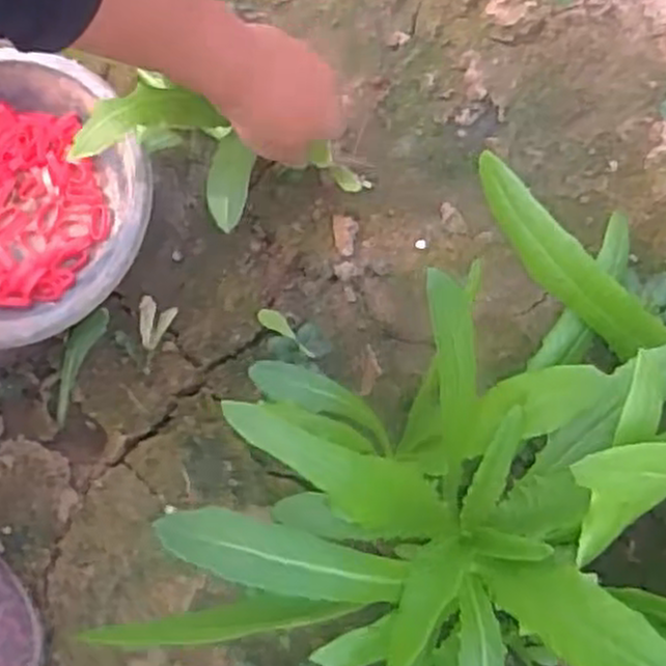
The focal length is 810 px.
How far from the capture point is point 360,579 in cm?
46.8

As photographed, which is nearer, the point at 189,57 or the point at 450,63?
the point at 189,57

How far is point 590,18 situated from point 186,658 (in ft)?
1.764

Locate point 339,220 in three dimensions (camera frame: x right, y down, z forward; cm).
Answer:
(0.3, -8.6, 60.8)

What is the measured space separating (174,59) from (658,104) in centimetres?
37.5

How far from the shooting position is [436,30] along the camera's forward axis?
0.641 meters

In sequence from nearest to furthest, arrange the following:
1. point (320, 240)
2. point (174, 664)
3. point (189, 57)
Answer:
point (189, 57) → point (174, 664) → point (320, 240)

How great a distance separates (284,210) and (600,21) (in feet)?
0.893

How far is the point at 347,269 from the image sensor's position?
611 mm

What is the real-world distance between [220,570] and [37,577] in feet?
0.612

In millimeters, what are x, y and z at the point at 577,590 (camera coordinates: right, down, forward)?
(129, 136, 463)

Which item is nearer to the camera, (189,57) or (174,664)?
(189,57)

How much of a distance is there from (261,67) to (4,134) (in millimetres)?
253

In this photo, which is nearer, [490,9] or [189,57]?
[189,57]

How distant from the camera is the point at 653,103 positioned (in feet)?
2.017

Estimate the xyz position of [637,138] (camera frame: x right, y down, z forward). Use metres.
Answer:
(0.222, -0.146, 0.615)

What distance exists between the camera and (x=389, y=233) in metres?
0.616

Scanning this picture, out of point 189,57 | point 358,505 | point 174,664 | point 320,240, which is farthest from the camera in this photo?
point 320,240

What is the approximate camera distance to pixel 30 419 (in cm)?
57.6

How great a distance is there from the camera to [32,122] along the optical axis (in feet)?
1.940

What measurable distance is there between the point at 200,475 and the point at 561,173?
350 mm

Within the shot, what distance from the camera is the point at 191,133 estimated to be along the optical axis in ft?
2.022

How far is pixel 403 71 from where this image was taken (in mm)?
642
